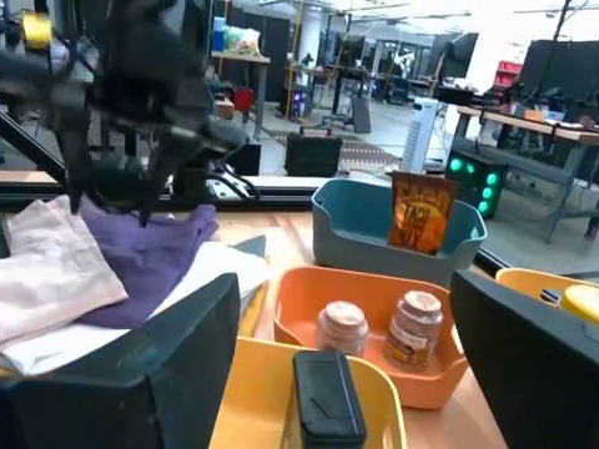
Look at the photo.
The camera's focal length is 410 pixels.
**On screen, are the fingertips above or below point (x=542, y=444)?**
above

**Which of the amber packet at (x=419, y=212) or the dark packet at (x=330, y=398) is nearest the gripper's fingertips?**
dark packet

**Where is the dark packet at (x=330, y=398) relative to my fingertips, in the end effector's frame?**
right 0.2 cm, down 9.4 cm and forward 6.1 cm

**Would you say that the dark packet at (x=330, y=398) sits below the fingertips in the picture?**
yes

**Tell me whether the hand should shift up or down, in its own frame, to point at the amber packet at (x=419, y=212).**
down

